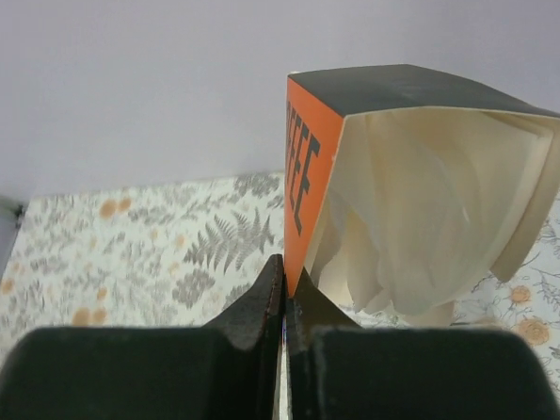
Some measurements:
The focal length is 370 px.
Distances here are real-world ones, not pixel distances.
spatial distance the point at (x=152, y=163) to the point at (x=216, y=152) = 0.123 m
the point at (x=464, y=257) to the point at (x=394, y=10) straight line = 0.236 m
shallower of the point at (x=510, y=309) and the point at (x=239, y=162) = the point at (x=510, y=309)
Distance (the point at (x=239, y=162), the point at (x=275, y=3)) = 0.285 m
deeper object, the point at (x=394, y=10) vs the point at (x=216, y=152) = the point at (x=216, y=152)
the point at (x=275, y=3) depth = 0.313 m
